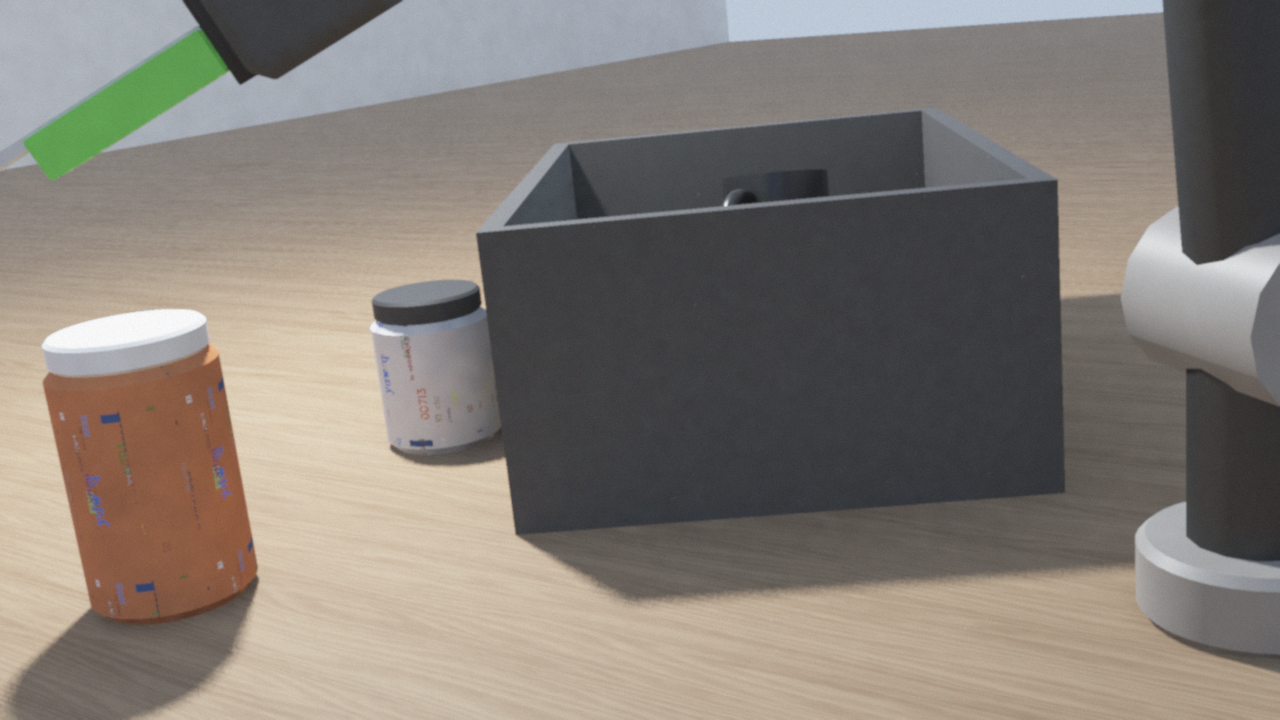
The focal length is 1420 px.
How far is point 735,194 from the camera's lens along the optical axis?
91.3cm

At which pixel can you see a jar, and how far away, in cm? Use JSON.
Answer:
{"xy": [435, 366], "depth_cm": 91.9}

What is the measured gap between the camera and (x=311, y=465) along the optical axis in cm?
94.5

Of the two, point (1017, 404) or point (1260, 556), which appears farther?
point (1017, 404)

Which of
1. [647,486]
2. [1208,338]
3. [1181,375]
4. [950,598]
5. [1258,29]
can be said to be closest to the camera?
[1258,29]

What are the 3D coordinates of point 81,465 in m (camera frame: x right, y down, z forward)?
(-0.273, 0.052, 0.695)

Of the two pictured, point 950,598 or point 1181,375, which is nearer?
point 950,598

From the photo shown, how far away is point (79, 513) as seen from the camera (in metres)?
0.708

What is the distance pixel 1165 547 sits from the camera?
23.76 inches

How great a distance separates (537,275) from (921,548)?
0.242 m

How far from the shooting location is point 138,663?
2.217 ft

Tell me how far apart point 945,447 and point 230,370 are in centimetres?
69.4

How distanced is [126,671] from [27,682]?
46 mm

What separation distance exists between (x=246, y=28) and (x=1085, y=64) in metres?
3.126

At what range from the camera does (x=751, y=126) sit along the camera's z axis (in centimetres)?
110.7

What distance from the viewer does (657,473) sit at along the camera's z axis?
2.539ft

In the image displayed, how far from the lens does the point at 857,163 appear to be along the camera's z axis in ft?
3.641

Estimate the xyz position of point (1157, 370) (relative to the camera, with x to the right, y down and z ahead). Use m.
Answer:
(0.350, 0.007, 0.961)
